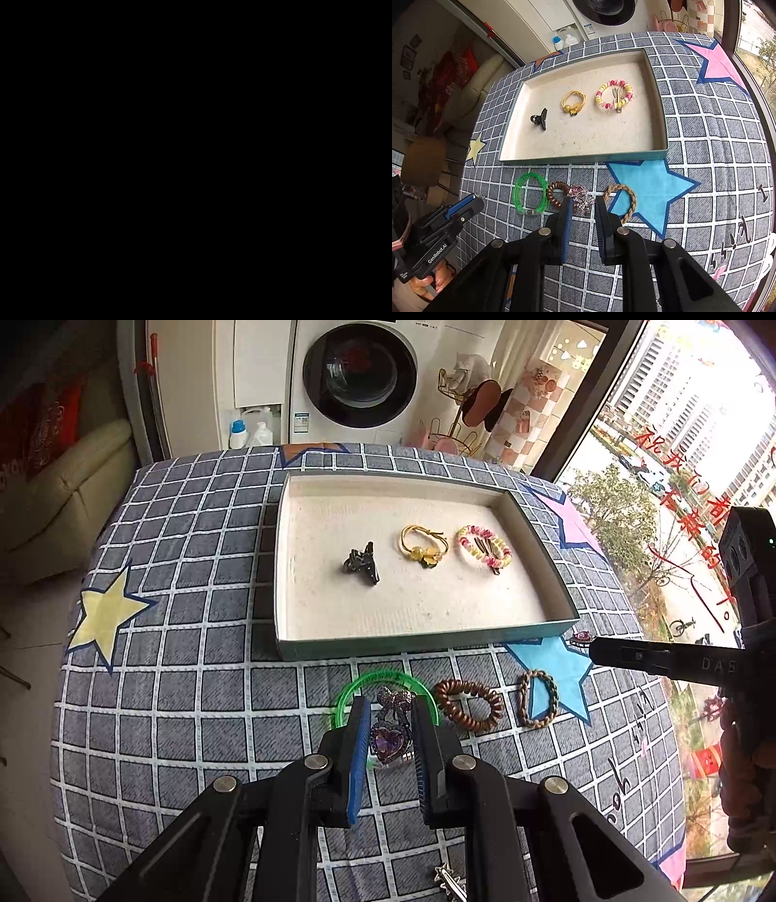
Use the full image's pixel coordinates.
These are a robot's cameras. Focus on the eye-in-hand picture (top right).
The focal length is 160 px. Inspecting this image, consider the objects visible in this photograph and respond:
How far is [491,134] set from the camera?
1.232 feet

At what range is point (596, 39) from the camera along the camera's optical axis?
331 mm

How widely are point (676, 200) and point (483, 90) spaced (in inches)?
50.01

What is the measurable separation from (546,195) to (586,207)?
114 millimetres

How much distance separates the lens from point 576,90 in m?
0.29

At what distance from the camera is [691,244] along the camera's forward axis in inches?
5.50

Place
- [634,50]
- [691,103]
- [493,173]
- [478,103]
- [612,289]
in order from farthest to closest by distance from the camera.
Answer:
[478,103]
[493,173]
[634,50]
[691,103]
[612,289]

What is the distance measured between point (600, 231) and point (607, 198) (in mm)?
135

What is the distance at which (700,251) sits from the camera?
0.428 ft

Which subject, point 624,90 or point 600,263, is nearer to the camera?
point 600,263

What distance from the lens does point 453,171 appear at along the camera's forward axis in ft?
4.70

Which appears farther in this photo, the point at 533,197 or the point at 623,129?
the point at 533,197

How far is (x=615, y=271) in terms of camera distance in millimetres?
166

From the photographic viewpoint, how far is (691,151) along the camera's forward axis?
17.9 cm

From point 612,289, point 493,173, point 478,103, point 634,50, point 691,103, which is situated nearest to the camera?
point 612,289

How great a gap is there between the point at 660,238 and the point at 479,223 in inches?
15.16

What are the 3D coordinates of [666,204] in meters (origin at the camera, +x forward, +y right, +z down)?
(0.173, 0.106, 0.061)

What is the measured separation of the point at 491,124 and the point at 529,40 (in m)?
0.91

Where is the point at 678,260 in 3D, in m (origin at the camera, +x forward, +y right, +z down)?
(0.047, 0.041, 0.044)

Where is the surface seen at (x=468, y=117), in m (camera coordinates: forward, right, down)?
(1.135, -1.068, -0.379)

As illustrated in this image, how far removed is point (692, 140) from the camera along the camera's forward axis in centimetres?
18.3

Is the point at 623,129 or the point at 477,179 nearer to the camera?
the point at 623,129

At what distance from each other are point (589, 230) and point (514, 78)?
0.48 metres
